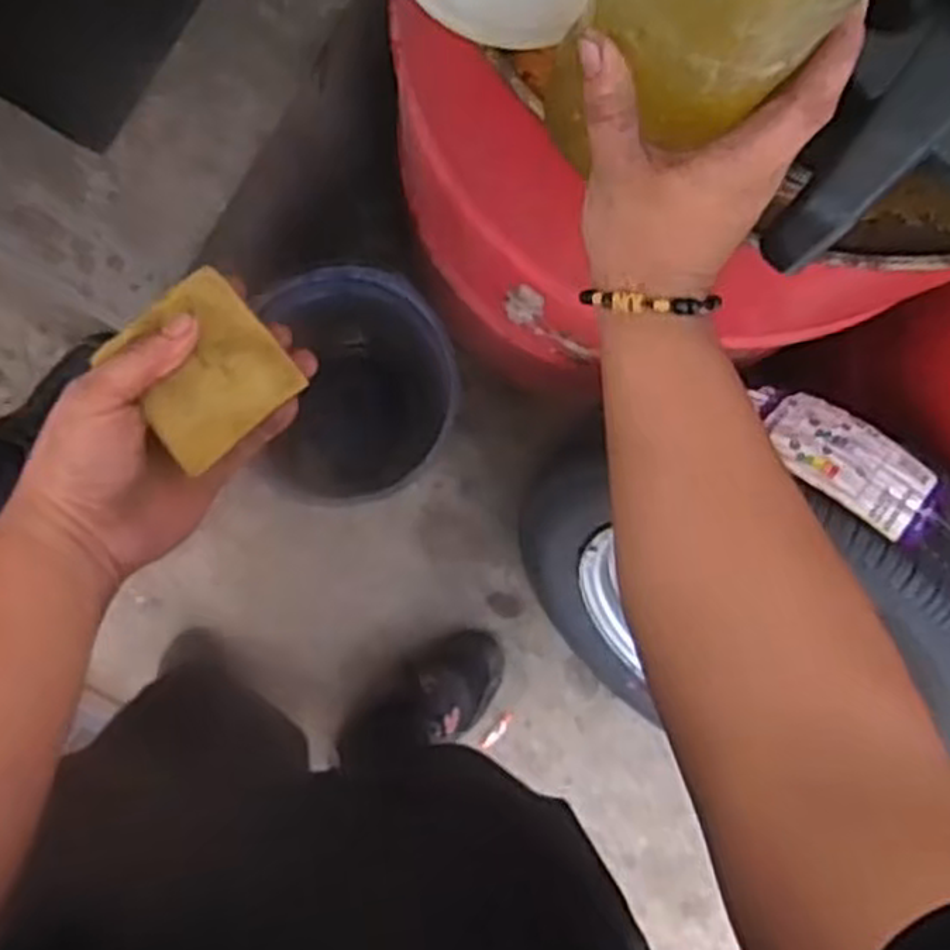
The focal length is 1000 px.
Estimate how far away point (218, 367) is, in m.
0.478
